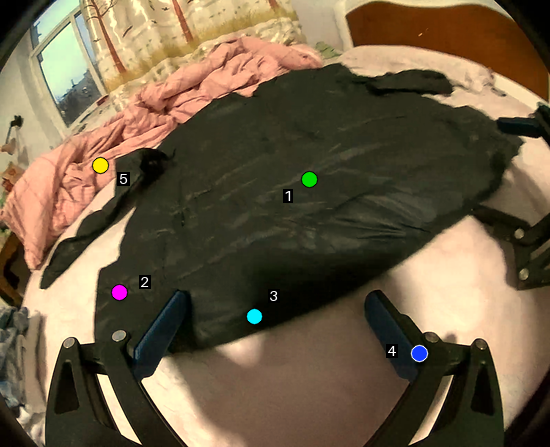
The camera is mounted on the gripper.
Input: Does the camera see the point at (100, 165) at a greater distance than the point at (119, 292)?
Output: Yes.
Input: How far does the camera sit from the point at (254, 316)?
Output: The camera is separated from the point at (254, 316) by 0.110 m.
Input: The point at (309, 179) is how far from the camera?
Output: In camera coordinates, the point at (309, 179) has a depth of 0.172 m.
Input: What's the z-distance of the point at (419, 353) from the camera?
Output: The range from the camera to the point at (419, 353) is 0.052 m.
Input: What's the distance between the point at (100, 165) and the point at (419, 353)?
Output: The point at (100, 165) and the point at (419, 353) sit about 0.786 m from each other.
